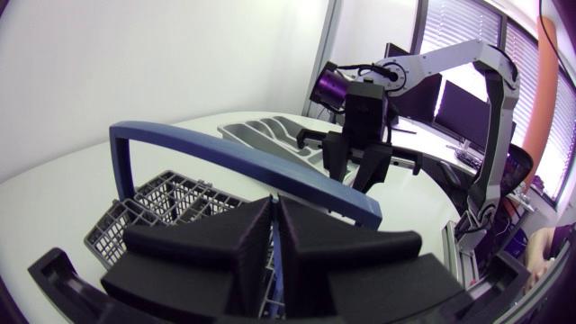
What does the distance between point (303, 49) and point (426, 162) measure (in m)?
1.064

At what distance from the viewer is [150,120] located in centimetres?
57.6

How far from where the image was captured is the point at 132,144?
1.529ft

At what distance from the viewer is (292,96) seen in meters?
1.268

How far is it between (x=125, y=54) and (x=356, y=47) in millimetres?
2142

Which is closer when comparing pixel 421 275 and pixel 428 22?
pixel 421 275

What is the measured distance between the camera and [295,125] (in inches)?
28.15

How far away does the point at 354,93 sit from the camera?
8.32 inches

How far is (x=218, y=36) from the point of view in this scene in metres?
0.657

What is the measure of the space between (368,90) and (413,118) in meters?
1.385

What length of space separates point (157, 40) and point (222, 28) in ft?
0.874

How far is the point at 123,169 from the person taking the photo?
0.157 metres

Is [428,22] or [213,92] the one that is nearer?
[213,92]

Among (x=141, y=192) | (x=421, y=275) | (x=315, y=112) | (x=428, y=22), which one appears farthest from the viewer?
(x=428, y=22)

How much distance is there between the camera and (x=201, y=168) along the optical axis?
45.1 cm

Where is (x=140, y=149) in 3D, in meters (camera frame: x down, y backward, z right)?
(0.008, -0.453, -0.368)

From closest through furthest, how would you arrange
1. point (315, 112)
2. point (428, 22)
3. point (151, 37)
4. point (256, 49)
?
1. point (151, 37)
2. point (256, 49)
3. point (315, 112)
4. point (428, 22)

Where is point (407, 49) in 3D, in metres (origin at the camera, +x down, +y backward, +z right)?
(-1.040, -1.697, 1.370)

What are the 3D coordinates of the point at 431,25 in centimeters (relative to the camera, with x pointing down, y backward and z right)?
(-139.0, -153.5, 174.3)

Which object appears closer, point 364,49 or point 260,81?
point 260,81

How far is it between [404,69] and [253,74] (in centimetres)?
76.7

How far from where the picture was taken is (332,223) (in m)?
0.061

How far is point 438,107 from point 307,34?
47.11 inches
